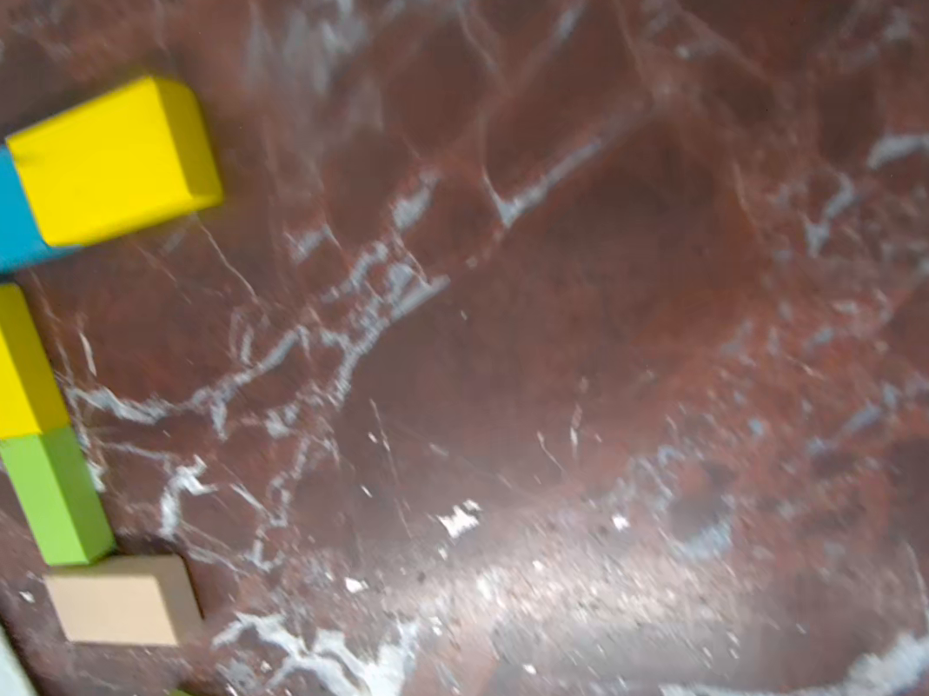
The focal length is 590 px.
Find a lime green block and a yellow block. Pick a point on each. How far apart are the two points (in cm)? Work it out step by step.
Lime green block: at (45, 462), depth ≈ 21.8 cm
Yellow block: at (115, 166), depth ≈ 17.1 cm
Difference in the image plane ≈ 10.1 cm
Depth difference = 21.8 - 17.1 = 4.7 cm
Total distance = √(difference in the image plane² + depth difference²) = √(10.1² + 4.7²) = 11.1 cm
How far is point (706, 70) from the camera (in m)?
0.138
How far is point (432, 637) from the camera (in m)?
0.209
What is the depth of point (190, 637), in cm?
24.4
